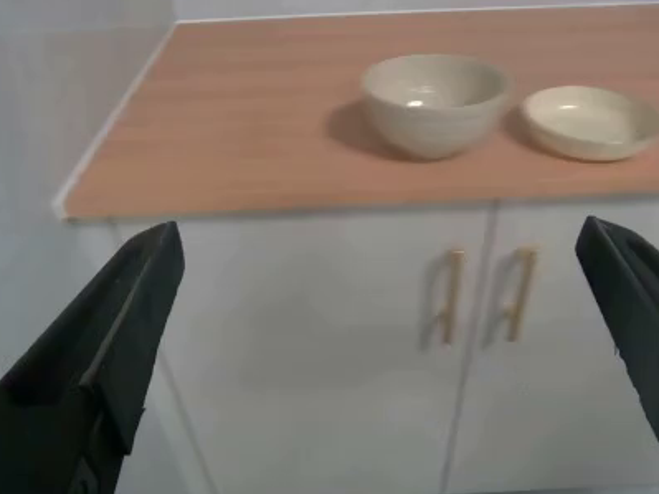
> The spot at (x=326, y=461) — depth (centimetres)? Number only.
79.3
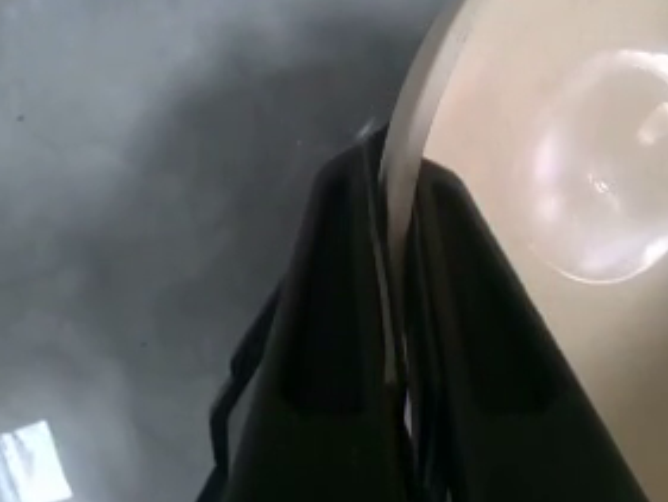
> The spot at (x=566, y=210) — depth (centimetres)? Number only.
16.9
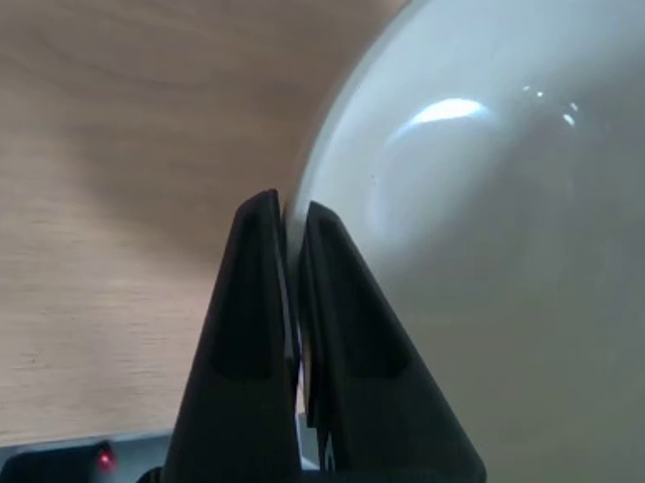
> The spot at (x=72, y=100) — depth (centimetres)? Number only.
17.9
